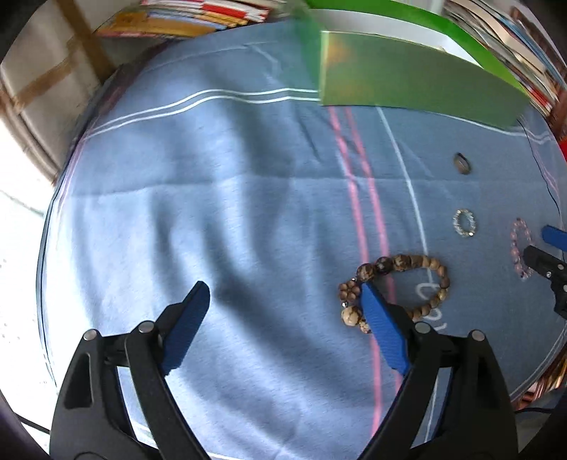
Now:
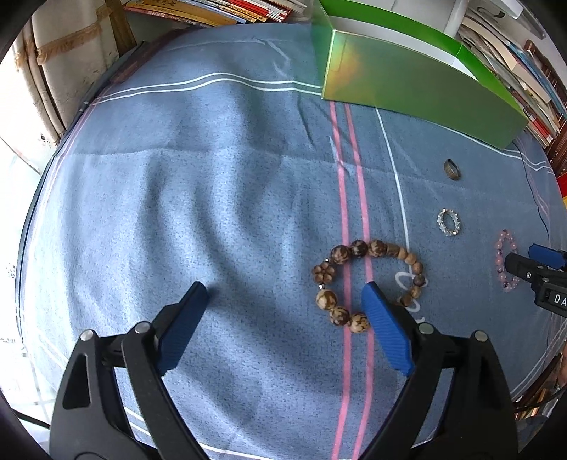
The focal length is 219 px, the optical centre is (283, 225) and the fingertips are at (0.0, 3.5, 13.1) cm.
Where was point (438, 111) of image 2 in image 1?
[440, 101]
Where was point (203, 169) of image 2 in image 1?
[209, 203]
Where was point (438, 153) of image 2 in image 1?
[446, 147]
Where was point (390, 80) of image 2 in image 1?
[390, 76]
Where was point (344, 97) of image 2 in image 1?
[344, 100]
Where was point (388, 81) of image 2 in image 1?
[389, 78]
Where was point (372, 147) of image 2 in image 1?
[380, 153]
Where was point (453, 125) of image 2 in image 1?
[456, 112]
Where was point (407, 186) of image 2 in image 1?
[420, 191]
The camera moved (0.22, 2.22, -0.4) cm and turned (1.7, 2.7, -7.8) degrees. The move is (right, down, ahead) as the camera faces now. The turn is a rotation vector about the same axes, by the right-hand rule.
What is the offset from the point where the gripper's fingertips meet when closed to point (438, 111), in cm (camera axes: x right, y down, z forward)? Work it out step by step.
Same point in image 1: (440, 101)
Lens distortion: too large to triangulate
Depth by eye ≈ 15.8 cm
Right of the camera ≈ 15.9 cm
Down from the camera ≈ -11.5 cm
From the fingertips = (right, down, depth) − fingertips = (15.9, -11.5, 15.8) − (0.0, 3.5, 13.1) = (15.9, -15.0, 2.7) cm
Between the fingers? no
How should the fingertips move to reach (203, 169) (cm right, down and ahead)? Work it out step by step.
Same point in image 1: (209, 203)
Lens distortion: too large to triangulate
Depth by eye ≈ 14.6 cm
Right of the camera ≈ -5.7 cm
Down from the camera ≈ -4.0 cm
From the fingertips = (right, down, depth) − fingertips = (-5.7, -4.0, 14.6) − (0.0, 3.5, 13.1) = (-5.7, -7.5, 1.5) cm
Between the fingers? no
